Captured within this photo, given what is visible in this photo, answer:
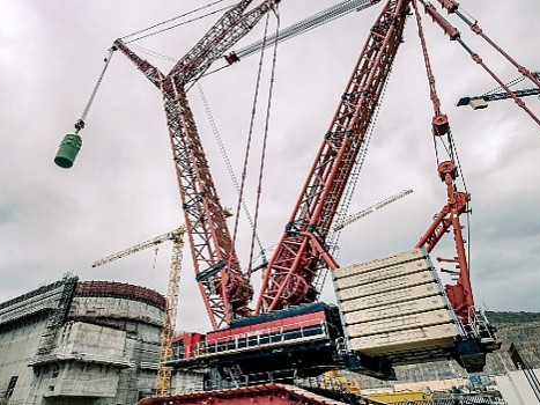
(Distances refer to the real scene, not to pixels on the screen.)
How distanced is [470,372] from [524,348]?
46.5 m

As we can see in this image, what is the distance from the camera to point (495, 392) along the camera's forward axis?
41.0m

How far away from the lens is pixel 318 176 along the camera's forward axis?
24709 millimetres

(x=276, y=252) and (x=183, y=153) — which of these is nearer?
(x=276, y=252)

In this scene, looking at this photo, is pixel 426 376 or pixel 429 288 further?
pixel 426 376

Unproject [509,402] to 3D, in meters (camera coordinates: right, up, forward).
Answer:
(20.79, -17.46, 31.37)

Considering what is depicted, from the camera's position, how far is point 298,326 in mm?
18905

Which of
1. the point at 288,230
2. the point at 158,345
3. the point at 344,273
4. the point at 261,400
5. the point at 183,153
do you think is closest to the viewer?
the point at 261,400

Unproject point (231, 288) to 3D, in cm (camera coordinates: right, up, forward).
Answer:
(-301, -665, 2572)

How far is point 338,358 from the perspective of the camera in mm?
18784

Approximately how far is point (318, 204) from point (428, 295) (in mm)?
9262

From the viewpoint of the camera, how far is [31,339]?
141 ft

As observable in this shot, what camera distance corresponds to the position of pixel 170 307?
47418mm

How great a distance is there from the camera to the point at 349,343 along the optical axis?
16775 mm

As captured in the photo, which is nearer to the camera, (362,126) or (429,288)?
(429,288)

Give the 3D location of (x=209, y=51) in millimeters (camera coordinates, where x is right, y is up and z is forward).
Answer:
(-6264, 15540, 34104)

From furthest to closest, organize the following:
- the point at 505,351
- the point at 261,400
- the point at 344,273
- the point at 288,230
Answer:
1. the point at 505,351
2. the point at 288,230
3. the point at 344,273
4. the point at 261,400

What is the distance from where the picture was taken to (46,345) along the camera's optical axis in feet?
130

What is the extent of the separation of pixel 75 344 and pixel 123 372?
783 centimetres

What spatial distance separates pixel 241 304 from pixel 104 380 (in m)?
25.1

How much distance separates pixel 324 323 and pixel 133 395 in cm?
3656

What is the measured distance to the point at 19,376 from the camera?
1565 inches

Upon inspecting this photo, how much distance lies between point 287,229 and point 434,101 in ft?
38.8
